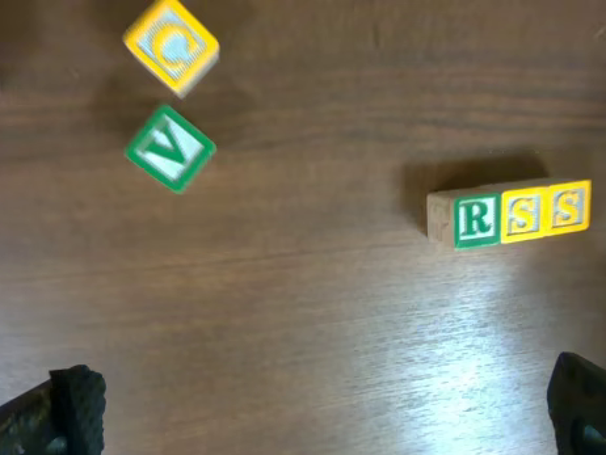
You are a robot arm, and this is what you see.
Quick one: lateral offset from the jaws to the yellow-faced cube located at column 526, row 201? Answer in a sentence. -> The lateral offset of the yellow-faced cube located at column 526, row 201 from the gripper fingertips is 12.5 cm to the right.
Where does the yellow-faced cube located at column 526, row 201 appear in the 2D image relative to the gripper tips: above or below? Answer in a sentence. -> In the 2D image, the yellow-faced cube located at column 526, row 201 is above the gripper tips.
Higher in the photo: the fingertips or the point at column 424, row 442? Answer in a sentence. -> The fingertips are higher in the photo.
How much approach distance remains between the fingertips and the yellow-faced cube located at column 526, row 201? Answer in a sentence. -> The forward distance from the fingertips along the tool axis to the yellow-faced cube located at column 526, row 201 is 16.0 cm.
